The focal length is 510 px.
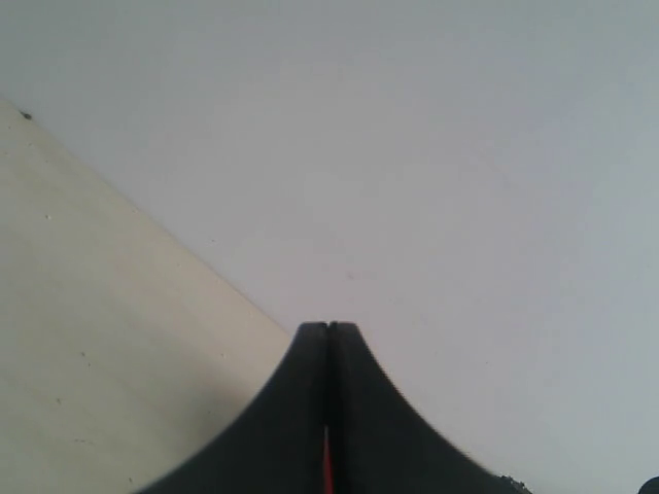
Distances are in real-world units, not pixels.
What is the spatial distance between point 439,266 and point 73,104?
46.4 centimetres

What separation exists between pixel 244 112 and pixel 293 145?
0.214 ft

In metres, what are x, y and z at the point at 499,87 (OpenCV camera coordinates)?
(0.178, -0.141, 0.528)

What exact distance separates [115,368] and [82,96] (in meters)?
0.324

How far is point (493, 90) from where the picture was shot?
52.9cm

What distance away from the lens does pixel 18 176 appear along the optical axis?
515 mm

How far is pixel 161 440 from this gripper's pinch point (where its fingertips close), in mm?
336

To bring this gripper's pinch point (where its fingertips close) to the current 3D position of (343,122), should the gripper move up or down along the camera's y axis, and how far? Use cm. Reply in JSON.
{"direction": "up", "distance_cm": 14.3}

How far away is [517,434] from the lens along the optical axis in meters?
0.692

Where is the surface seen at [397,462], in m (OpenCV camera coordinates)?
(0.009, 0.030, 0.065)

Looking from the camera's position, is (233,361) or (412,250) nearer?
(233,361)

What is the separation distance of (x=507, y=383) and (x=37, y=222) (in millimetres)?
577

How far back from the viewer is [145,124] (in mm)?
581

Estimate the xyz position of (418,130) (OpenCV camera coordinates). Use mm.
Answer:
(99, -102, 553)

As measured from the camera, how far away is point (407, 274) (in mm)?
621

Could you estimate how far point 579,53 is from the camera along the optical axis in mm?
508

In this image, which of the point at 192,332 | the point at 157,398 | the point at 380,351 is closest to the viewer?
the point at 157,398

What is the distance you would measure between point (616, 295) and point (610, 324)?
40 millimetres

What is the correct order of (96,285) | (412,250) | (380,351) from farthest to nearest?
(380,351)
(412,250)
(96,285)

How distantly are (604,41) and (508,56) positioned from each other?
3.60 inches

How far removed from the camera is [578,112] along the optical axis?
529mm

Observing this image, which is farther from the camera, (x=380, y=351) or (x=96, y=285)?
(x=380, y=351)

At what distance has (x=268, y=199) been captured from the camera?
23.66 inches

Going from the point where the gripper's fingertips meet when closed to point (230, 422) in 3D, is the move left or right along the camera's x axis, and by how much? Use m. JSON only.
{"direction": "left", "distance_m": 0.092}

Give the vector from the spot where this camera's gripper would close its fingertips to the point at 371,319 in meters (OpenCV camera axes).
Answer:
(0.054, 0.091, 0.529)

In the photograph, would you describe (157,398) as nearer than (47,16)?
Yes

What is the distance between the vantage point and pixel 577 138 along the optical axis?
1.771 ft
